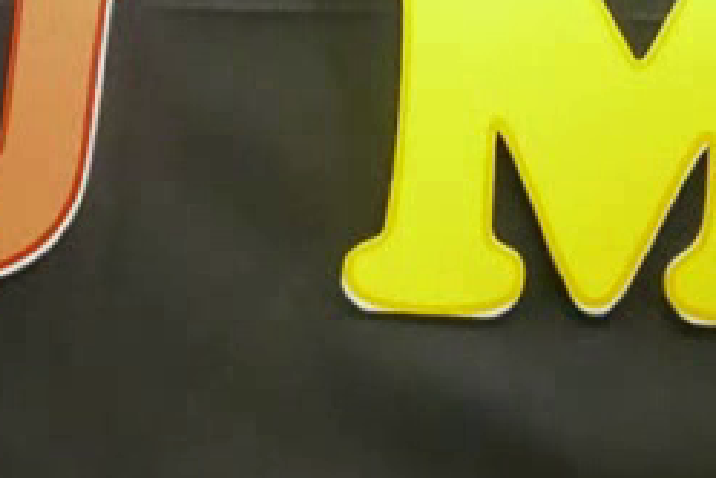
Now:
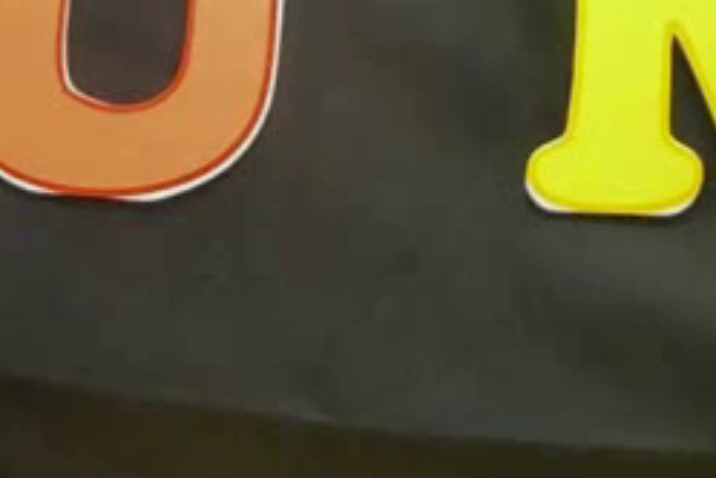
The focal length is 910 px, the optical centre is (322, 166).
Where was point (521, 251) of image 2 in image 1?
[338, 350]
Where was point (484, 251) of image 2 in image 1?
[299, 349]
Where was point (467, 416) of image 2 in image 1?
out of view
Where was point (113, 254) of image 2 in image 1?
out of view
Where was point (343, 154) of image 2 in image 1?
[154, 246]
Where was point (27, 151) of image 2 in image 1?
out of view
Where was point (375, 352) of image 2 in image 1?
[187, 448]
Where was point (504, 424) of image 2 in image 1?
out of view
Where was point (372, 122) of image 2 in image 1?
[184, 215]
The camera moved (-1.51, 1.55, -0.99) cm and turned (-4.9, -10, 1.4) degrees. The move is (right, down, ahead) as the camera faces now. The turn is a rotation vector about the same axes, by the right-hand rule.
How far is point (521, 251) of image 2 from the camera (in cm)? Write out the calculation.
In image 1: (338, 350)
Lens distortion: too large to triangulate
Estimated depth ≈ 46.2 cm
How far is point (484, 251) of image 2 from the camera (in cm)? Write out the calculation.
In image 1: (299, 349)
Lens distortion: too large to triangulate
Estimated depth ≈ 46.6 cm
